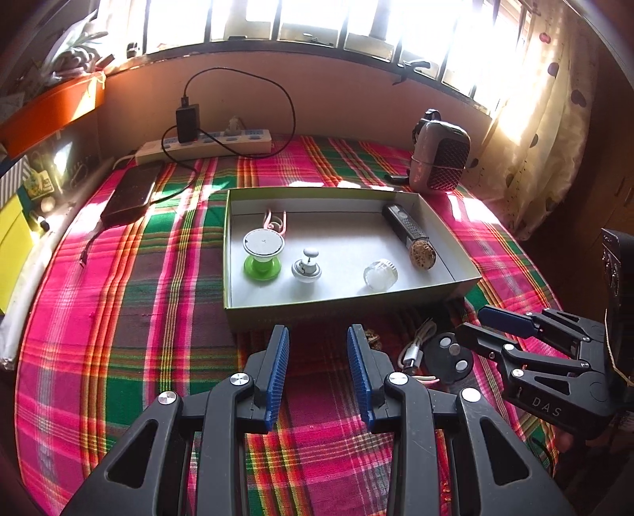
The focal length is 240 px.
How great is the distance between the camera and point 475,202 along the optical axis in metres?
0.436

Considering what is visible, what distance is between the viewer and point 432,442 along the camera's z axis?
0.157 feet

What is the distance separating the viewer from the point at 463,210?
38.5 centimetres

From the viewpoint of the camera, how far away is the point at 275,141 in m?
0.442

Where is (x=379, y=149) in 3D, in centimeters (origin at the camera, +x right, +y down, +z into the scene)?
(14.9, -28.7, 51.7)

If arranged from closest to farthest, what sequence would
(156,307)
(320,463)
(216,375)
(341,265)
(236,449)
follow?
(236,449) < (320,463) < (216,375) < (156,307) < (341,265)

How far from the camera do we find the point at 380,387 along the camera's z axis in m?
0.076

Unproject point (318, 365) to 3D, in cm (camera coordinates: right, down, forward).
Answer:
(0.1, 7.0, 16.9)

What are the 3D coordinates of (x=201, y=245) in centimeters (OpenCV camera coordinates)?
(-11.6, -2.5, 22.6)

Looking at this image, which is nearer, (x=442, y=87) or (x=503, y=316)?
(x=503, y=316)

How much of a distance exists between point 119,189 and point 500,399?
1.748 ft

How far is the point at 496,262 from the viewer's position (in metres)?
0.297

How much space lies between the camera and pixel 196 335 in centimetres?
16.6

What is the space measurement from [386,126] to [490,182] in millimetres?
421

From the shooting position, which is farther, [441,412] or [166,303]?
[166,303]

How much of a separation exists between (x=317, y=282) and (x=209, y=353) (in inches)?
4.32

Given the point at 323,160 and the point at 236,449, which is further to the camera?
the point at 323,160

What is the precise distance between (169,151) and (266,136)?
17.9cm

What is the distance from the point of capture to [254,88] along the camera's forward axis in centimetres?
38.7

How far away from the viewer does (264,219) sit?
240 millimetres

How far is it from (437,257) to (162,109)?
57.1 cm

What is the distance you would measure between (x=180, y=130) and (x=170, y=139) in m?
0.048

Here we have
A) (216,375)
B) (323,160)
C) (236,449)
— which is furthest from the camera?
(323,160)
